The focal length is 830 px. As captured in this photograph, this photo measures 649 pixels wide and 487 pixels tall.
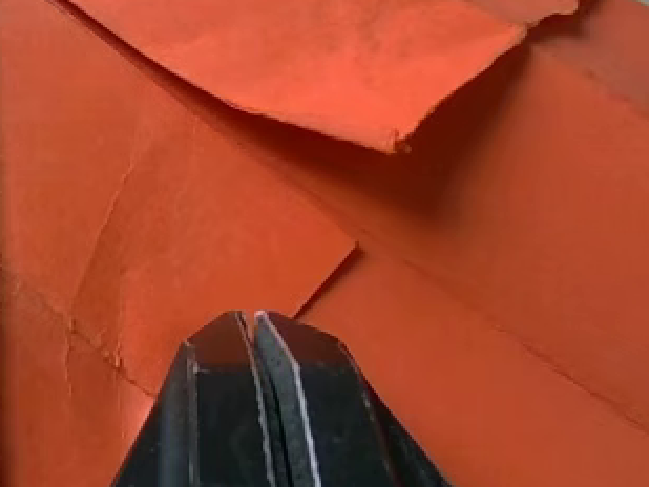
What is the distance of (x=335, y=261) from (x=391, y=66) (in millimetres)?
30

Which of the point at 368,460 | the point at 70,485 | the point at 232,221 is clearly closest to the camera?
the point at 368,460

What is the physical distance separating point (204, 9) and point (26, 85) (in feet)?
0.095

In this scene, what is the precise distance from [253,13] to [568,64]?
0.046 metres

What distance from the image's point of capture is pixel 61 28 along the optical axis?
122mm

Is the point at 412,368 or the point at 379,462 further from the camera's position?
the point at 412,368

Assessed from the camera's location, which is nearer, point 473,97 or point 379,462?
point 379,462

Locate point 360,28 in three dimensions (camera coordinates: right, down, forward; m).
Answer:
(0.005, -0.031, 0.125)

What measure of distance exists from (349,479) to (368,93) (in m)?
0.066

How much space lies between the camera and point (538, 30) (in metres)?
0.130

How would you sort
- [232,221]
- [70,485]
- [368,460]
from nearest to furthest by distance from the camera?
[368,460], [70,485], [232,221]

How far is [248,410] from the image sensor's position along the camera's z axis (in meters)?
0.072

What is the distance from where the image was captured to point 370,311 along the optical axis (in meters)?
0.109

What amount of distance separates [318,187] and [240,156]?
0.47 inches

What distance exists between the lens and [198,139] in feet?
0.385

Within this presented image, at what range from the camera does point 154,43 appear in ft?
0.396

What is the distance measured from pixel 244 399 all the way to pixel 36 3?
0.263ft

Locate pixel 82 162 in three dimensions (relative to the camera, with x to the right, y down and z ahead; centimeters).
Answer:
(-3.3, -1.1, 11.2)

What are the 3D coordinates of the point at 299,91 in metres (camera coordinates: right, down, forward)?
(-0.004, -0.021, 0.117)

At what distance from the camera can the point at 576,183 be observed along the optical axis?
0.121 metres

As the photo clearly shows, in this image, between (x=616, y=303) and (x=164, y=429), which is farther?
(x=616, y=303)

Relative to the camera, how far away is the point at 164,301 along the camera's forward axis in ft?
0.343

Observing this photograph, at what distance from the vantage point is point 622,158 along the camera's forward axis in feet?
0.406
